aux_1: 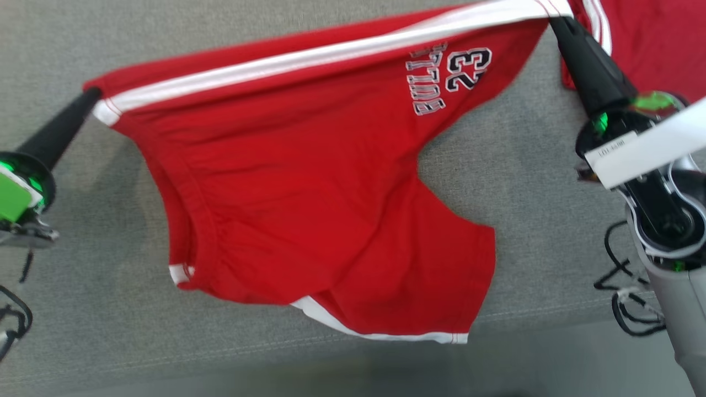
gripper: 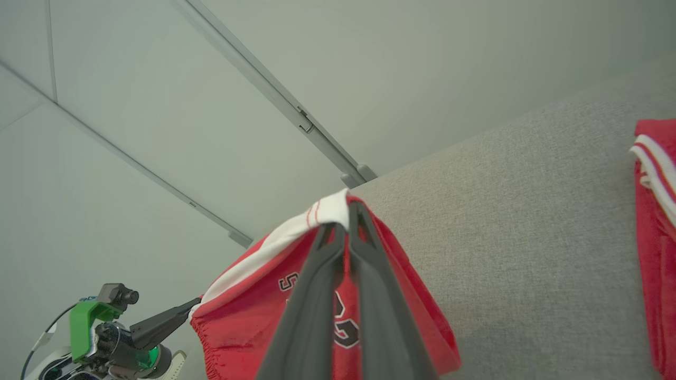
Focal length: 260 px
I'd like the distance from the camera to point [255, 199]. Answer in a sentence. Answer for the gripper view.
I'd estimate 113.9 cm.

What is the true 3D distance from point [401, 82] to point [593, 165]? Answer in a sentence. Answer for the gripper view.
I get 44.2 cm.

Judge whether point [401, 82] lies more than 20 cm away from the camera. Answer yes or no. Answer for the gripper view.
yes

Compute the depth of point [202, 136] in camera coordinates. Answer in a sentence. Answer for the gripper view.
I'd estimate 91.9 cm.

